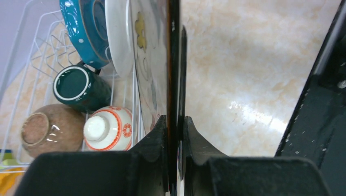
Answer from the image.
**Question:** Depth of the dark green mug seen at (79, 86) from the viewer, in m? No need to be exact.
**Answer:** 0.33

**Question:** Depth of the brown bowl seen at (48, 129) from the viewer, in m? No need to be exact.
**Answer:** 0.34

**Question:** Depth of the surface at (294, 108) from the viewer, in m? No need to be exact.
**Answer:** 0.34

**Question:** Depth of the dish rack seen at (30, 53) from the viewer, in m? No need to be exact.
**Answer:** 0.50

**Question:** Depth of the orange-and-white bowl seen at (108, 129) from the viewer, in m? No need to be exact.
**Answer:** 0.33

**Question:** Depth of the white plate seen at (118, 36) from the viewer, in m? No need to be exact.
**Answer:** 0.29

